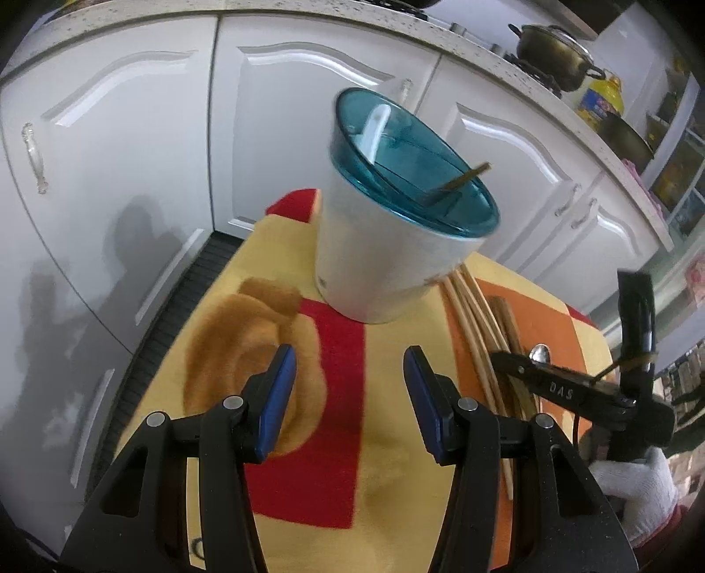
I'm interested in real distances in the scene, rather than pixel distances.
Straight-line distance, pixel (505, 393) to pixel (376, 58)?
about 54 cm
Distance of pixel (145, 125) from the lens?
about 32 cm
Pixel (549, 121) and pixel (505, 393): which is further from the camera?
pixel (549, 121)
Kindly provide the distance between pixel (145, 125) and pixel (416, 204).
about 51 cm
